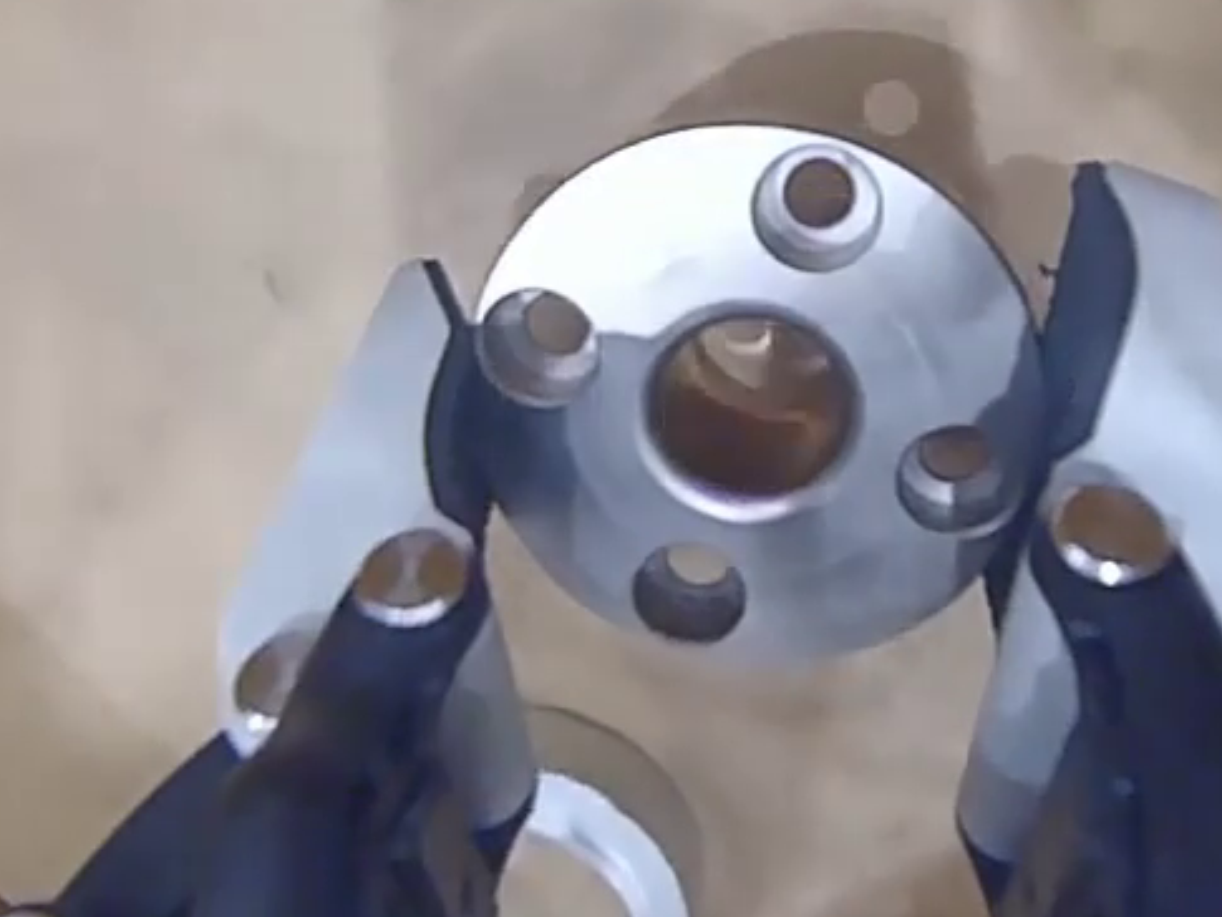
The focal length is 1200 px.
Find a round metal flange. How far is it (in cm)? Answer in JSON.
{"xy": [787, 467], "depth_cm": 11.2}
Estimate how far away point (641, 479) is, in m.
0.111
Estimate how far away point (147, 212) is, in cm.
14.7
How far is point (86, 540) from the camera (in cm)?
16.0
